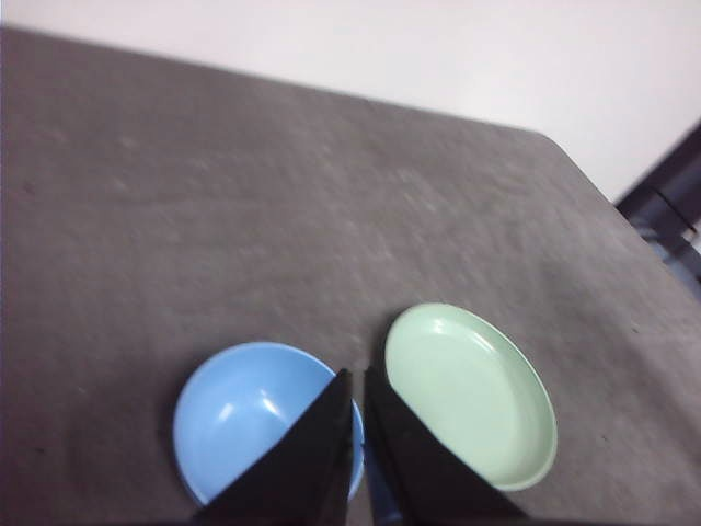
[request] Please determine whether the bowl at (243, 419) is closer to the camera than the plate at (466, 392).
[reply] Yep.
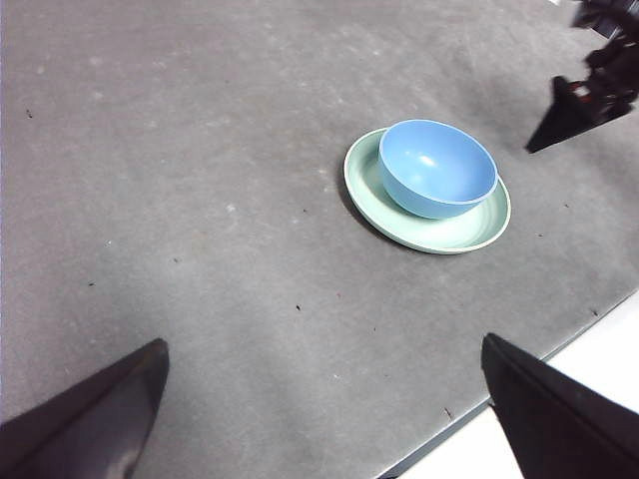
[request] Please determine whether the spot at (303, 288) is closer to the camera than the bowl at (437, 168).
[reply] Yep.
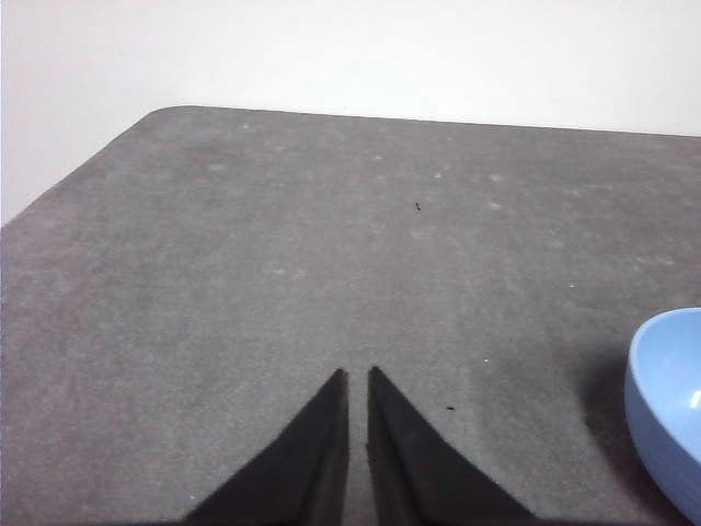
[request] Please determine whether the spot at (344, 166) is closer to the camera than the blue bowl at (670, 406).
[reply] Nope.
